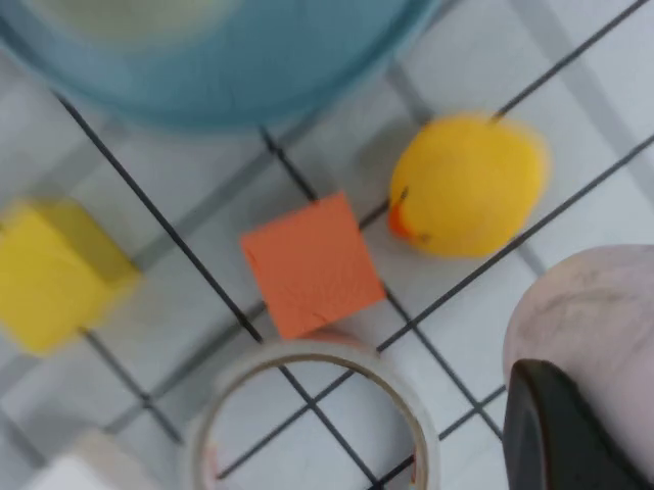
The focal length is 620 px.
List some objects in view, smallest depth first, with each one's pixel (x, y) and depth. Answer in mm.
1. yellow rubber duck: [466, 184]; 202 mm
2. orange cube: [313, 267]; 208 mm
3. yellow cube: [59, 272]; 208 mm
4. white block: [95, 461]; 223 mm
5. roll of tape: [338, 349]; 227 mm
6. blue bowl: [270, 60]; 233 mm

